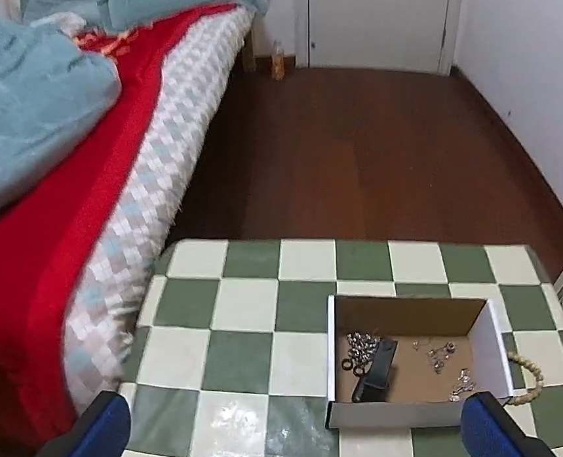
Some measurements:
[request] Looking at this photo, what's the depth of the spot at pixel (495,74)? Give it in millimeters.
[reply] 1674 millimeters
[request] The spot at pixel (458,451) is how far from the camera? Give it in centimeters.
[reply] 34.0 centimeters
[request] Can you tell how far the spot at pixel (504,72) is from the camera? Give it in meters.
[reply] 1.572 meters
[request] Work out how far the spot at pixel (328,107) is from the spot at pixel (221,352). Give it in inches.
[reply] 63.6 inches
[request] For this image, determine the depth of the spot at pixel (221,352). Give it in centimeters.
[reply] 44.6 centimeters
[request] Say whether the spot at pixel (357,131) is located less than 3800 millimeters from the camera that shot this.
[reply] yes
